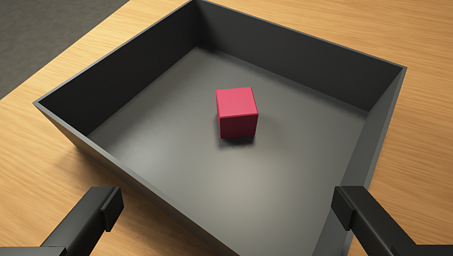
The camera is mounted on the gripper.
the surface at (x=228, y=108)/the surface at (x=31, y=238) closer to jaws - The surface at (x=228, y=108).
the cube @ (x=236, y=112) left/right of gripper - Right.
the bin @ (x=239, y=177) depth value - 23 centimeters.
